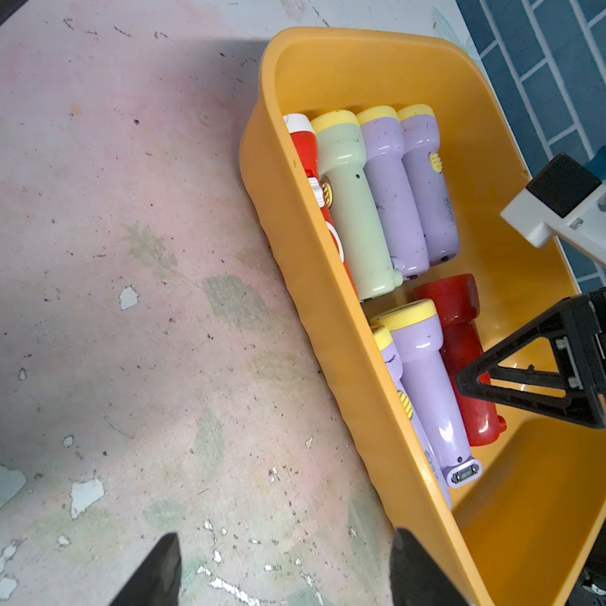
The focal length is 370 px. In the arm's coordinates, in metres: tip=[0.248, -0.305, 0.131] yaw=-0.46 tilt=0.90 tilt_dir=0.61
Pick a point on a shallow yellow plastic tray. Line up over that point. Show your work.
Shallow yellow plastic tray: at (510, 544)
Spot straight below the gripper: (166, 487)
Gap right in the picture ≈ 0.234 m
Gap up in the picture ≈ -0.045 m
Picture right, in the arm's axes = (cos(yaw), sin(yaw)) = (cos(-0.46), sin(-0.46)) = (0.896, -0.444)
Picture up, in the arm's axes = (-sin(yaw), cos(yaw)) = (0.444, 0.896)
Move = gap right × picture right + gap up × picture up = 0.234 × (0.896, -0.444) + (-0.045) × (0.444, 0.896) = (0.190, -0.144) m
Target = tip + move = (0.248, -0.305) + (0.190, -0.144) = (0.438, -0.449) m
Distance to move = √(0.190² + (-0.144)²) = 0.238 m
Already lined up (within 0.02 m)? 0.238 ≥ 0.02, so no
